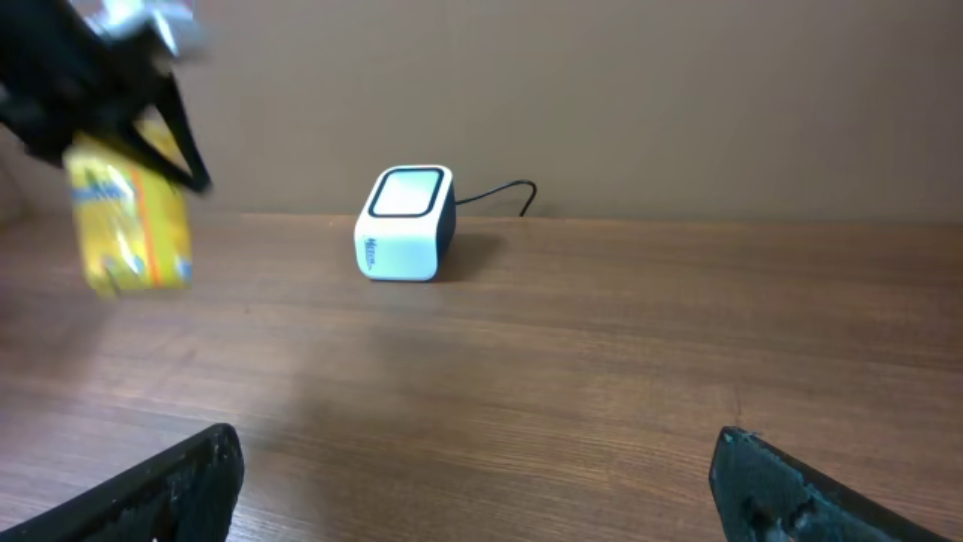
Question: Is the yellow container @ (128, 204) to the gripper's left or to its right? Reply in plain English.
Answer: Left!

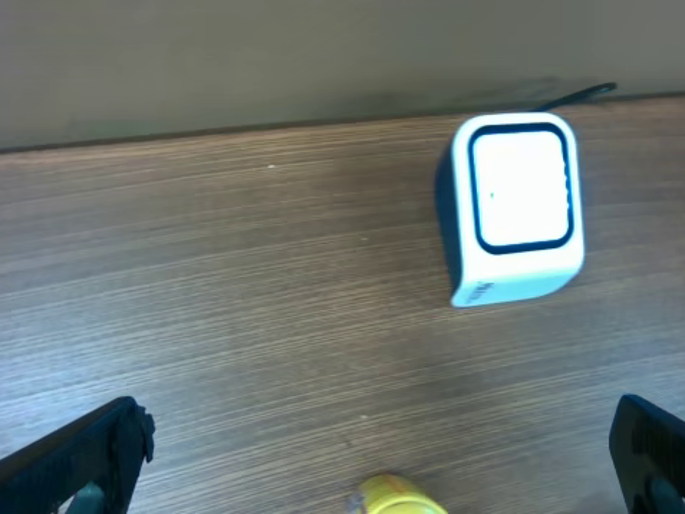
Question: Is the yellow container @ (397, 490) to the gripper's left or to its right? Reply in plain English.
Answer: Right!

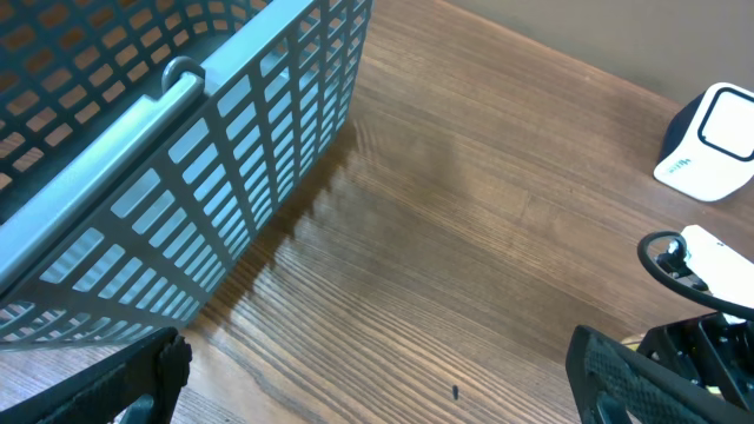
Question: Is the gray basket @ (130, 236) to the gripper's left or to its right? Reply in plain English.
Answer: Left!

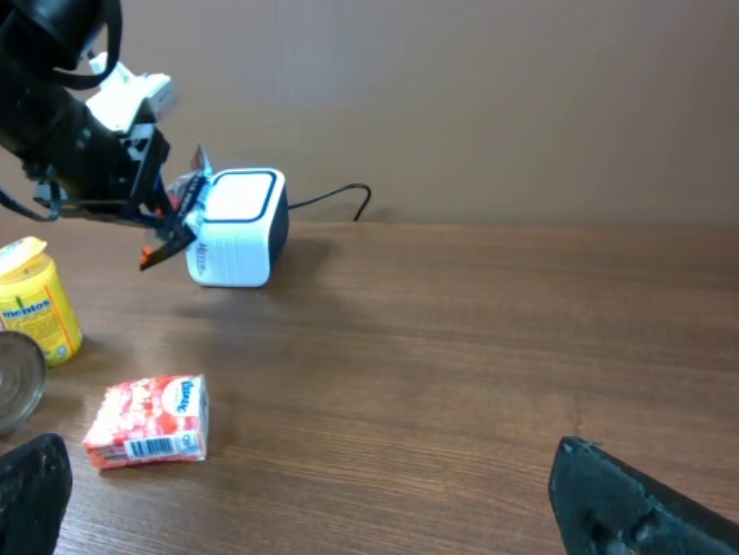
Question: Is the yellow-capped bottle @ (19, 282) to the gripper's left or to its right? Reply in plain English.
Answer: Left!

